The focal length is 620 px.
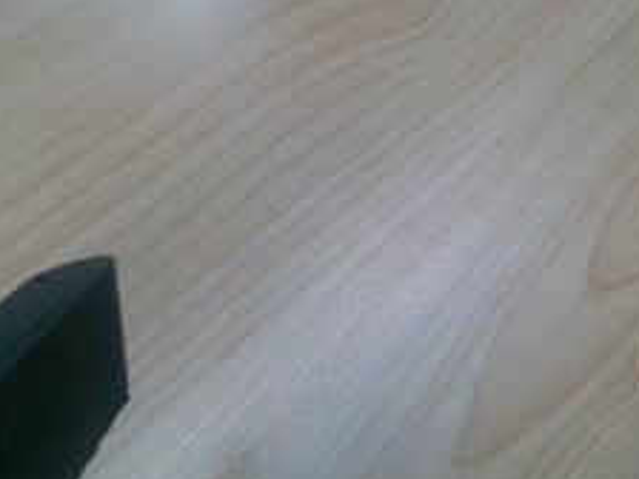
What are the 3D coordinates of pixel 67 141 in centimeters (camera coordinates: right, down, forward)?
(-7.4, -2.9, 18.3)

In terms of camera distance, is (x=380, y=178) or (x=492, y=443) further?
(x=380, y=178)

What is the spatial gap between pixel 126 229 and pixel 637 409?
0.437 feet

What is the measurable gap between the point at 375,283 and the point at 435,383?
29 mm

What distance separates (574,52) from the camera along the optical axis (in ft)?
0.638

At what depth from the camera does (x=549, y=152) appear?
17.5 centimetres

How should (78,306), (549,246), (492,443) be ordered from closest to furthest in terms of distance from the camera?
(78,306) → (492,443) → (549,246)

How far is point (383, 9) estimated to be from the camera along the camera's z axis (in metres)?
0.207

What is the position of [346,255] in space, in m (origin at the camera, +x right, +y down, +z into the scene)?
(0.007, 0.004, 0.161)

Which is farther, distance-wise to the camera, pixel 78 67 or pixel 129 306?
pixel 78 67

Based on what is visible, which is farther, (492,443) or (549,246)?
(549,246)

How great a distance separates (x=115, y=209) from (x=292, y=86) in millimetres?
65

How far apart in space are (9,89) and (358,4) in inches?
4.55

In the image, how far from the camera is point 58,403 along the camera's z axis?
77 mm

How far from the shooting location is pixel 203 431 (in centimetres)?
13.9

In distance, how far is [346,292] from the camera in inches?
6.11

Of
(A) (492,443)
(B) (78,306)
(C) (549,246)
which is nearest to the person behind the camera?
(B) (78,306)

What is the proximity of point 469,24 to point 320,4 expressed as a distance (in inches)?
1.96

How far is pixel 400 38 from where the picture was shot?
0.200 m

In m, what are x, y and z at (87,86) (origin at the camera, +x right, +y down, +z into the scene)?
(-0.072, -0.048, 0.194)

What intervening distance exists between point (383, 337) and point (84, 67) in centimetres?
13.0

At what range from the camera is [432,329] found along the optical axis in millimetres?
150

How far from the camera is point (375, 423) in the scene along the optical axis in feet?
0.455
